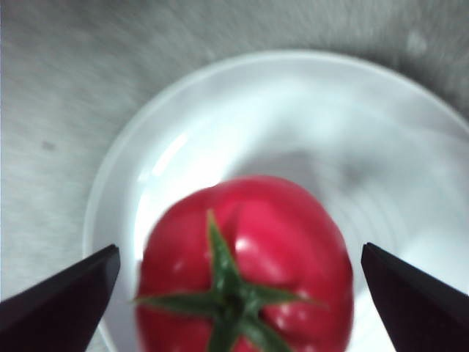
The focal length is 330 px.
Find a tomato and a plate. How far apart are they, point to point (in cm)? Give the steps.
Tomato: at (246, 269), depth ≈ 9.3 cm
Plate: at (334, 124), depth ≈ 14.1 cm
Gap in the image plane ≈ 6.2 cm
Depth gap = 14.1 - 9.3 = 4.8 cm
Total distance = √(gap in the image plane² + depth gap²) = √(6.2² + 4.8²) = 7.8 cm
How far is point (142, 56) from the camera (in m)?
0.166
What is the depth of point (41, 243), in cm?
19.5
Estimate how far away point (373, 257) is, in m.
0.112
